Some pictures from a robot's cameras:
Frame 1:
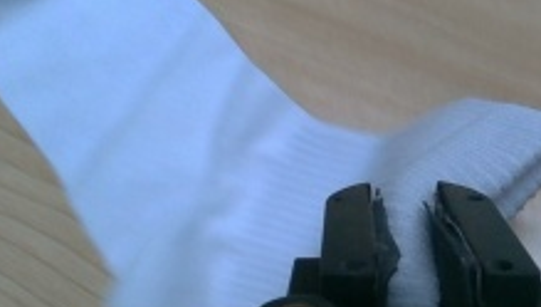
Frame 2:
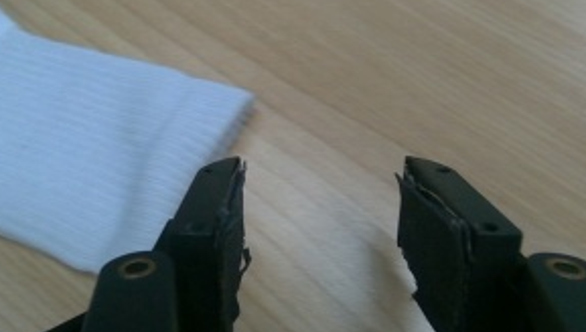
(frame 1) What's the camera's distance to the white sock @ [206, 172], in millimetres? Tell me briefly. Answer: The white sock @ [206, 172] sits 192mm from the camera.
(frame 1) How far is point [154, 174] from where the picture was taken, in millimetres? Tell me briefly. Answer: From the lens, point [154, 174] is about 198mm away.
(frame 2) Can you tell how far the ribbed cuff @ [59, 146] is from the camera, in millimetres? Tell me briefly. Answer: The z-distance from the camera to the ribbed cuff @ [59, 146] is 144mm.
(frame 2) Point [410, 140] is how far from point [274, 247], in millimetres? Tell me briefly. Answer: The distance from point [274, 247] to point [410, 140] is 55mm.
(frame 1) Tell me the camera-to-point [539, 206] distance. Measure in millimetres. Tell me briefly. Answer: The distance between the lens and point [539, 206] is 155mm.
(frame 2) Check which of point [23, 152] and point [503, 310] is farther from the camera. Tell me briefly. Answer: For point [23, 152] versus point [503, 310], the deeper object is point [23, 152].
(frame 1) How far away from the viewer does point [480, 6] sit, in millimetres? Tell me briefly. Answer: Looking through the camera, point [480, 6] is about 187mm away.
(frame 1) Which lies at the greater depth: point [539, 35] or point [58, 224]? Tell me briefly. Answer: Comparing point [539, 35] with point [58, 224], the object at greater depth is point [58, 224].
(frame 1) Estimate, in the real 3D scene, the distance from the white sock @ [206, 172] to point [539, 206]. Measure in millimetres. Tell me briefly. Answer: The white sock @ [206, 172] and point [539, 206] sit about 111mm from each other.
